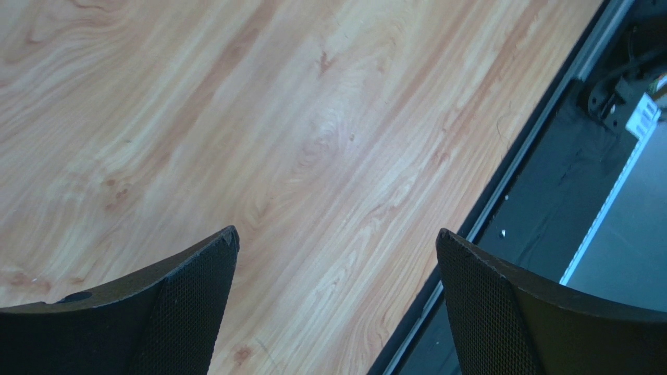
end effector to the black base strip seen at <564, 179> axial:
17 centimetres
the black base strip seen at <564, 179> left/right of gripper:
right
